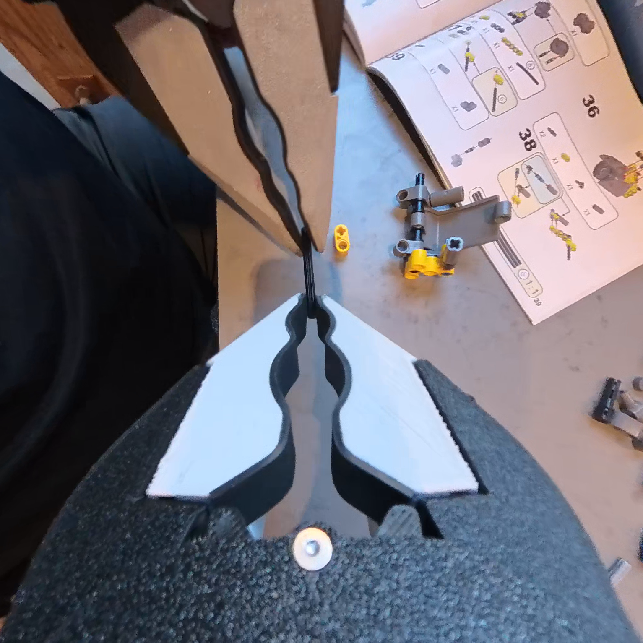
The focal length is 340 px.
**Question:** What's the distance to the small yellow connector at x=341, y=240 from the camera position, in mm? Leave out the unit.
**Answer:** 188

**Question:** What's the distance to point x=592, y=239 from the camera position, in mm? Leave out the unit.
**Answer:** 196

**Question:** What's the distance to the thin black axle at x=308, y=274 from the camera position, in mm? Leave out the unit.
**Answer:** 154

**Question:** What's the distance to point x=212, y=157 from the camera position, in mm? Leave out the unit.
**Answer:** 134

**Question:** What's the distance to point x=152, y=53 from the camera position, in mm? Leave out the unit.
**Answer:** 115

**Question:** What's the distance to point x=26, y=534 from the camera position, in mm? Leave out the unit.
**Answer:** 203

